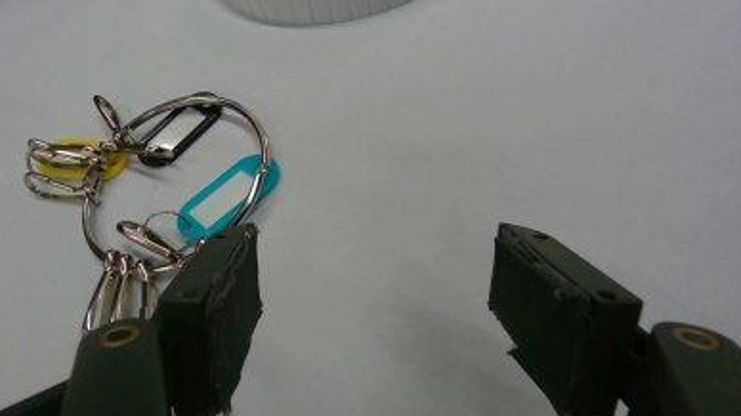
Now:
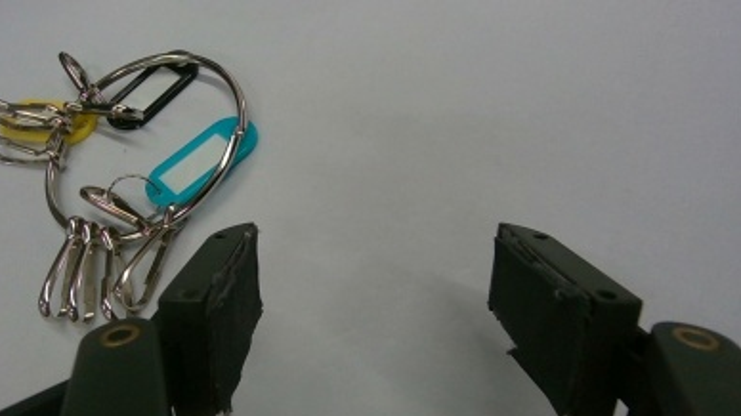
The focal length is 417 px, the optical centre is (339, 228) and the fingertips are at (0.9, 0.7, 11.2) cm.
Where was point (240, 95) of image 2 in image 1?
[262, 133]
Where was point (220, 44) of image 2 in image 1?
[242, 86]
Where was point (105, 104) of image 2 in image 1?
[138, 143]
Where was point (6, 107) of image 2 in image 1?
[46, 147]
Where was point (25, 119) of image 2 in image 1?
[63, 158]
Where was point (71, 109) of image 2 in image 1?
[106, 149]
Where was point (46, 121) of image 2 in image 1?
[83, 159]
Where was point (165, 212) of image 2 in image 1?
[196, 245]
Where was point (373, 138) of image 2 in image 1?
[388, 171]
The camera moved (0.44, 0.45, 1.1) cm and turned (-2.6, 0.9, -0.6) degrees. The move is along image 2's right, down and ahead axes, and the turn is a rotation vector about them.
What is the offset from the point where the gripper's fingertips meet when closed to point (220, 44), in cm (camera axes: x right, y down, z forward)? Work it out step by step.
Match in image 1: (242, 86)
Lens distortion: small
Without the rotation = (242, 86) rotated by (2.6, -0.9, 0.6) degrees = (235, 63)
Disparity in y = 63 - 44 = 19 px
Pixels from centre = 63 - 228 = -165 px
Depth = (focal length · move down - pixels from centre · move ahead) / disparity = (417 · 0.45 - (-165) · 1.1) / 19 = (187.65 - (-181.5)) / 19 = 369.15 / 19 = 19.4 cm
Right of the camera = (x - centre x) · depth / focal length = (220 - 339) · 19.4 / 417 = -5.5 cm
Down from the camera = (y - centre y) · depth / focal length = (44 - 228) · 19.4 / 417 = -8.6 cm
From the fingertips = (right, down, depth) - fingertips = (-5.5, -8.6, 19.4) - (0.9, 0.7, 11.2) = (-6.4, -9.3, 8.2) cm
Between the fingers? no
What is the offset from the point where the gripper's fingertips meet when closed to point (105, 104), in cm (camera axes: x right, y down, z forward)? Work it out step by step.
Match in image 1: (138, 143)
Lens distortion: small
Without the rotation = (138, 143) rotated by (2.6, -0.9, 0.6) degrees = (129, 120)
Disparity in x = 129 - 105 = 24 px
Pixels from centre = 129 - 339 = -210 px
Depth = (focal length · move right - pixels from centre · move ahead) / disparity = (417 · 0.44 - (-210) · 1.1) / 24 = (183.48 - (-231)) / 24 = 414.48 / 24 = 17.3 cm
Right of the camera = (x - centre x) · depth / focal length = (105 - 339) · 17.3 / 417 = -9.7 cm
Down from the camera = (y - centre y) · depth / focal length = (104 - 228) · 17.3 / 417 = -5.1 cm
From the fingertips = (right, down, depth) - fingertips = (-9.7, -5.1, 17.3) - (0.9, 0.7, 11.2) = (-10.6, -5.8, 6.1) cm
Between the fingers? no
